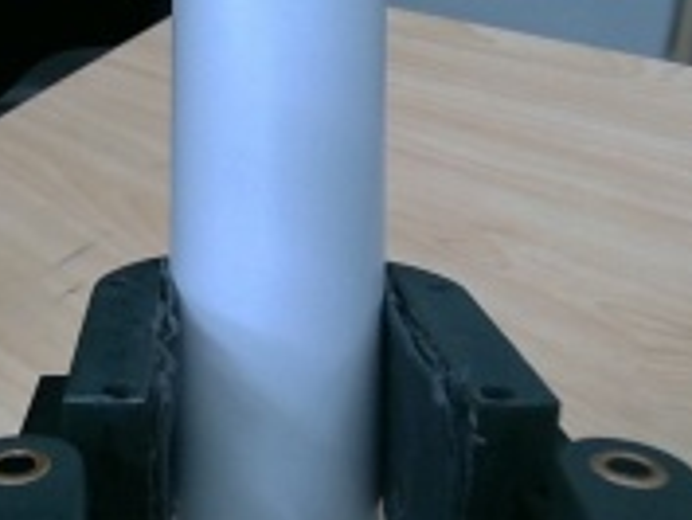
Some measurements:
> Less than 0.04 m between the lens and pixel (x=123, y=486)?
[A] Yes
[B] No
B
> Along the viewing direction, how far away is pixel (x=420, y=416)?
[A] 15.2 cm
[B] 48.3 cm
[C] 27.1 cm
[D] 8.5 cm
D
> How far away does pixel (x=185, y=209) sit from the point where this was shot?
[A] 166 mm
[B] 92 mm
B
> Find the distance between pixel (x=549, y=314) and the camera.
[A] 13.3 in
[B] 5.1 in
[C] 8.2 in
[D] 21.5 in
A
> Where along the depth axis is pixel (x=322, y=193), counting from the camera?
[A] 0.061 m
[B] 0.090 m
B
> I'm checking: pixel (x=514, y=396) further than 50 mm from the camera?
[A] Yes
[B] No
A
